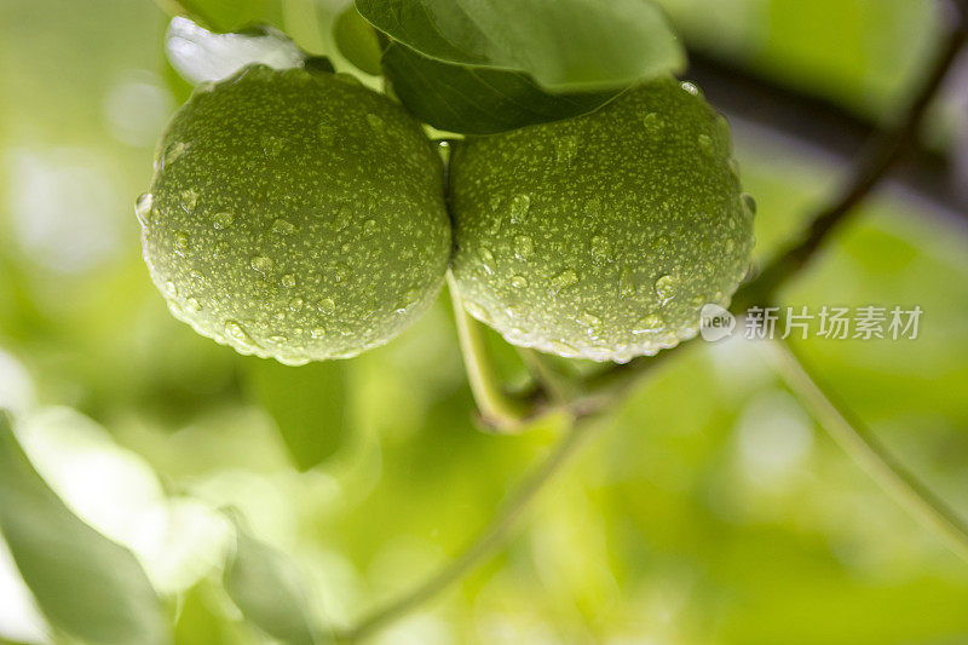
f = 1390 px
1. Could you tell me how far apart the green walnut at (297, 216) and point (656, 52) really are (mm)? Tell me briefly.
About 58 millimeters.
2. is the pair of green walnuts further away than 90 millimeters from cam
Yes
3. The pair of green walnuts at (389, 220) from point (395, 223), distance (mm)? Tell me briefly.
The distance is about 1 millimeter.
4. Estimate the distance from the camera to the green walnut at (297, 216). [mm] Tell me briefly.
Somewhere near 204 millimeters.
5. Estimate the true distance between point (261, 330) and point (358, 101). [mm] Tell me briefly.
About 38 millimeters, straight-line.
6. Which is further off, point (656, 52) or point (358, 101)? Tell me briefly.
Probably point (358, 101).
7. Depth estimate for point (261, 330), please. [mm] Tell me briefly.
214 millimeters, roughly.
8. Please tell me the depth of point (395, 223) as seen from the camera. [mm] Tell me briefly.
208 millimeters, roughly.
